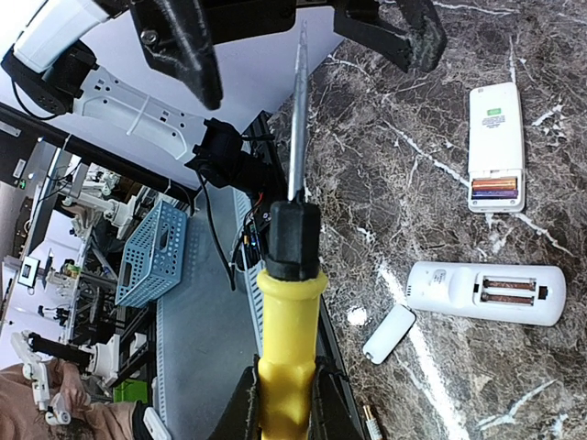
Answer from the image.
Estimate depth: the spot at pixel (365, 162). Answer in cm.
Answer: 38.6
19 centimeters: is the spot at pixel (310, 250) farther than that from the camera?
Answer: No
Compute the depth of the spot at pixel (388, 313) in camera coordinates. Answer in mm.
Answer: 291
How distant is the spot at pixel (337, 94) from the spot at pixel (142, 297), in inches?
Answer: 25.9
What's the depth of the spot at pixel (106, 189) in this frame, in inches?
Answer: 44.7
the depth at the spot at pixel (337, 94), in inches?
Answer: 19.0
